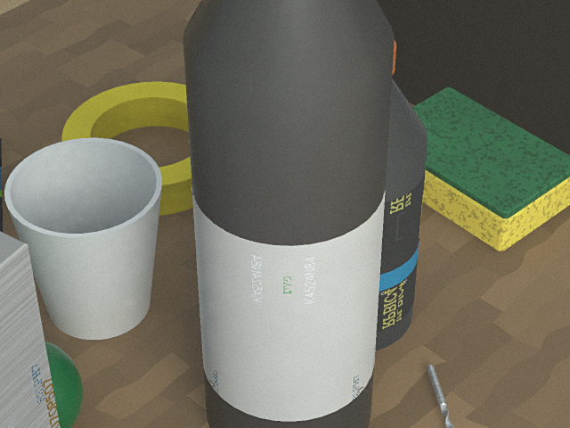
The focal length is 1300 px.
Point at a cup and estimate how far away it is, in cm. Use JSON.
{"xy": [84, 200], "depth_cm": 74.4}
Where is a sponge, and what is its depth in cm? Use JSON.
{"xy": [489, 170], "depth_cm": 79.2}
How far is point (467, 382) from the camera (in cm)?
70.5
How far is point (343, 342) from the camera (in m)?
0.609
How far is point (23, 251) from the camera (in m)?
0.499
